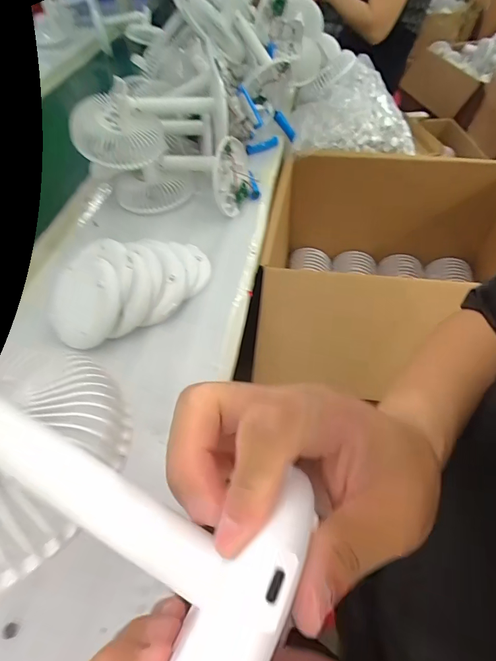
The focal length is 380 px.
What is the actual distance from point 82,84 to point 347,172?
1155 mm

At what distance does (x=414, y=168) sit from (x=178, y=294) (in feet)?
1.848

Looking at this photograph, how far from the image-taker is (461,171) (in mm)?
750

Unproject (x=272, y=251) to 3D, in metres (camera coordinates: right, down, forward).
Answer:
(0.062, -0.202, 0.977)

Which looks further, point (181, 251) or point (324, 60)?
point (324, 60)

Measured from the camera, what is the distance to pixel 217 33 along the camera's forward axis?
2.310 ft

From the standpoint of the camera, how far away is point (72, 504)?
0.133 m

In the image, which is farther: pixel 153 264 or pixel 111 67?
pixel 111 67

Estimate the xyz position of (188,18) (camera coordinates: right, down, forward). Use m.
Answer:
(-0.109, -0.571, 0.698)

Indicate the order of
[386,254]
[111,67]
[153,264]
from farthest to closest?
[111,67] > [386,254] > [153,264]

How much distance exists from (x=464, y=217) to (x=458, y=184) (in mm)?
88

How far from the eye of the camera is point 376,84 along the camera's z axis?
811mm

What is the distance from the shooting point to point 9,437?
0.139 metres

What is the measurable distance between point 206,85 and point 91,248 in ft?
1.143

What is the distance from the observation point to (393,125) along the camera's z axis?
0.824 m

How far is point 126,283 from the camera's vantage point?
0.438 metres

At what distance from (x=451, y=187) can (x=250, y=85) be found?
44.3cm

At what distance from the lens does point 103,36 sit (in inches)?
47.30

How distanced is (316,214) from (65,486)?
2.778ft

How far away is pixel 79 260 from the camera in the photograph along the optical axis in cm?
45.4

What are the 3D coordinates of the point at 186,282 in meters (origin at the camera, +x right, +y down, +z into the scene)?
(-0.078, -0.062, 0.486)

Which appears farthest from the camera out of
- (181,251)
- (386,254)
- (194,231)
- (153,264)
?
(386,254)

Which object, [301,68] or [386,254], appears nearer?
[301,68]
